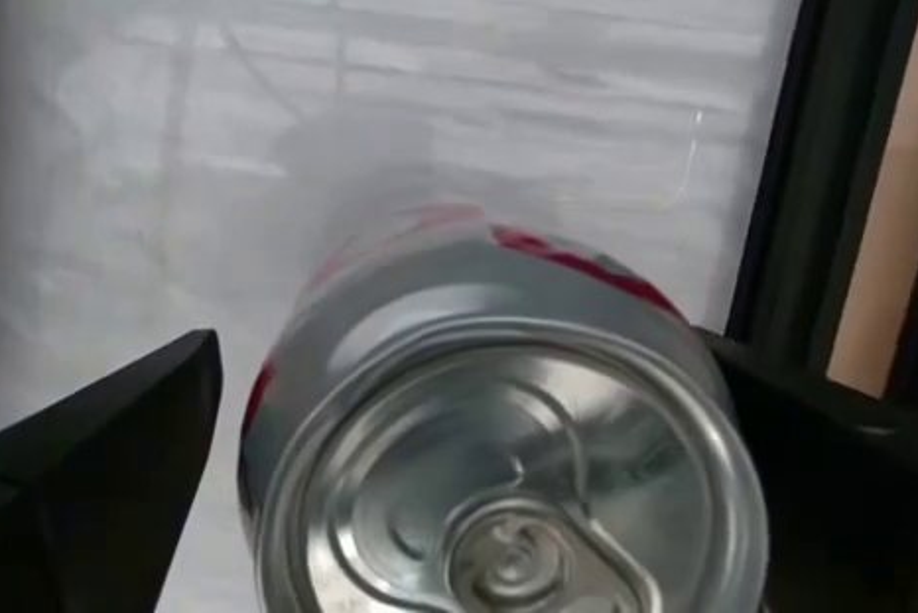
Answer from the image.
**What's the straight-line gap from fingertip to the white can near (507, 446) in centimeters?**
about 3 centimetres

